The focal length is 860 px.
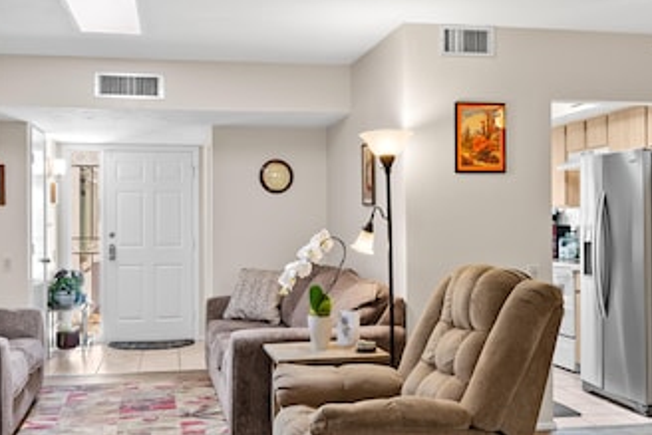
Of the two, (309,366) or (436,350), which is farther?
(309,366)

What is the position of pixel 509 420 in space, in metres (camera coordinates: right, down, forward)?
(0.72, 0.80, 3.35)

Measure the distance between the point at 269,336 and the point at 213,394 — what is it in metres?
1.56

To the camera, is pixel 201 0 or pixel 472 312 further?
pixel 201 0

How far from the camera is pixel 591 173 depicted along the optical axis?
6.38 meters

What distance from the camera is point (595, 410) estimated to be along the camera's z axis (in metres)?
5.90

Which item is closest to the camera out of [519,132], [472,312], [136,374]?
[472,312]

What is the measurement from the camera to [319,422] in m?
3.21

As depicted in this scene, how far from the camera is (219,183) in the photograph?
7.99 meters

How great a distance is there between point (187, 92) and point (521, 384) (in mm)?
4010

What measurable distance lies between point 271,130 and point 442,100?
3.05 metres

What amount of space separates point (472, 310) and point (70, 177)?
7460 millimetres

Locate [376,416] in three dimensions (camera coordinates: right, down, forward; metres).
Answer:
(0.19, 0.75, 3.22)

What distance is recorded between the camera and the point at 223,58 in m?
6.44

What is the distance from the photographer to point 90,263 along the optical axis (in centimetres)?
1034

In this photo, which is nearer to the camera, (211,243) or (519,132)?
(519,132)

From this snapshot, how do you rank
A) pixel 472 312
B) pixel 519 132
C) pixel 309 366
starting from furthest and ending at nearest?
pixel 519 132, pixel 309 366, pixel 472 312

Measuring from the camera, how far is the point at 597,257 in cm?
619

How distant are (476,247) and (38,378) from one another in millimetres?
3191

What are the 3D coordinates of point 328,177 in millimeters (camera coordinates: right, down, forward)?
(31, -372, 8094)

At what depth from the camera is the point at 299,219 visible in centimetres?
811

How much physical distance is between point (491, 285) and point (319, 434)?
923 millimetres

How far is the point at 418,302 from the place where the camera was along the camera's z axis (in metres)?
5.24
